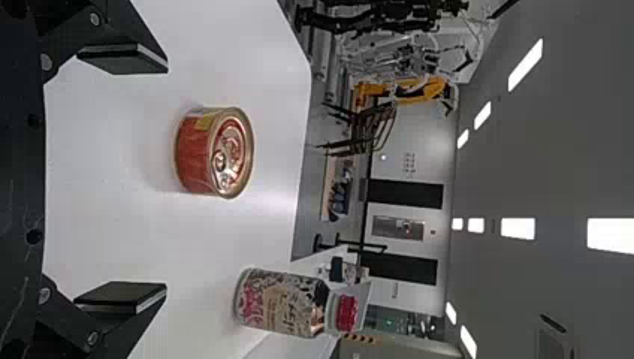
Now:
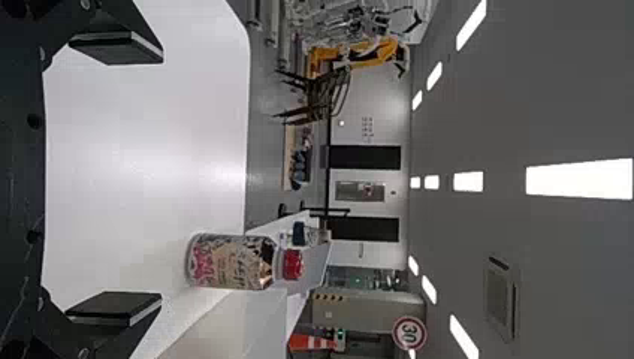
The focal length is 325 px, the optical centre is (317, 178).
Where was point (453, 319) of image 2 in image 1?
out of view
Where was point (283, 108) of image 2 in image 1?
[327, 139]
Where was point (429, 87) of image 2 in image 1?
[477, 126]
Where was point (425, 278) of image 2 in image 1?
[464, 329]
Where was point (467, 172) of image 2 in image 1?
[516, 218]
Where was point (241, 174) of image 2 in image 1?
[292, 207]
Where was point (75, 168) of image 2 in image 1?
[146, 197]
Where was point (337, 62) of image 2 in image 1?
[382, 97]
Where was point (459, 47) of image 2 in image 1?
[511, 87]
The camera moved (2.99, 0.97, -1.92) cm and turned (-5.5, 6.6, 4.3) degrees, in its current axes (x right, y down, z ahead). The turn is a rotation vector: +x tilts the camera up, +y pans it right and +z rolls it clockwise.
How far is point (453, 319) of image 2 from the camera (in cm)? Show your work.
In image 1: out of view, so can't triangulate
Depth by eye ~ 545.5 cm
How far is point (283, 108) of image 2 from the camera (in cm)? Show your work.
In image 1: (327, 139)
Lens distortion: small
Without the rotation = (327, 139) rotated by (5.5, -6.6, -4.3) degrees = (285, 107)
Disparity in x = 285 - 283 = 2 px, too small to triangulate
Depth by eye ~ 461.9 cm
